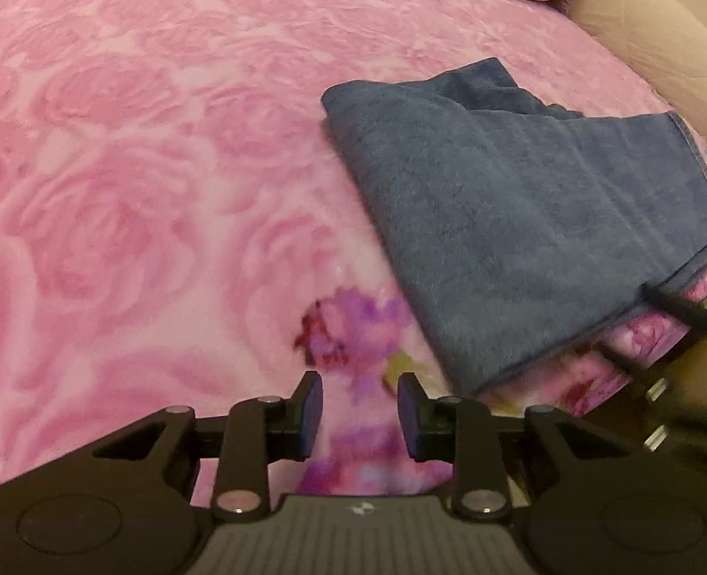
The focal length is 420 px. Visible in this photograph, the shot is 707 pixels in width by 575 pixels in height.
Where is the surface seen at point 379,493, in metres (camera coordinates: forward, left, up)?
(0.164, -0.010, -0.087)

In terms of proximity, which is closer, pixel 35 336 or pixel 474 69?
pixel 35 336

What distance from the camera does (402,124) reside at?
268 mm

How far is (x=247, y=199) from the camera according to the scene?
0.745 feet

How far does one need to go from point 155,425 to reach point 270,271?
0.128 m

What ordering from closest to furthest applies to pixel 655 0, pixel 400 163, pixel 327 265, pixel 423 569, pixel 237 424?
1. pixel 423 569
2. pixel 237 424
3. pixel 327 265
4. pixel 400 163
5. pixel 655 0

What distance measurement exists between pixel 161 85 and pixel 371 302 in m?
0.236

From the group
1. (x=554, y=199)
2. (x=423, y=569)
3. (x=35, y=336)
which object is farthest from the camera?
(x=554, y=199)

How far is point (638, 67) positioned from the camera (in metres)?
0.810

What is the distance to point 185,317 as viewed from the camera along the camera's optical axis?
0.586 ft

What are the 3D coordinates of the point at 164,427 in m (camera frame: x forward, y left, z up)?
(0.083, 0.042, -0.031)

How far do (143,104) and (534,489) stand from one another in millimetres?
314

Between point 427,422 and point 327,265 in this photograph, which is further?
point 327,265

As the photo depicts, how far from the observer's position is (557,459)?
0.066 m

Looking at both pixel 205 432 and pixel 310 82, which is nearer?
pixel 205 432

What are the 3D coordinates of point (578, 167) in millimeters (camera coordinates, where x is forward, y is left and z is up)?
(328, -200, 107)

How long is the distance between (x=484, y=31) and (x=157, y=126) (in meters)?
0.575

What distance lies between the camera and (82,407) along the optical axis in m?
0.142

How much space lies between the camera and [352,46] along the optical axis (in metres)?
0.401

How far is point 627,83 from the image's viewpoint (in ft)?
2.351

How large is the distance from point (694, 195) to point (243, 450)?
1.698 feet

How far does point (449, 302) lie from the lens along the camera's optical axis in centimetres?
20.8

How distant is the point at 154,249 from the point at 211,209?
3.9cm
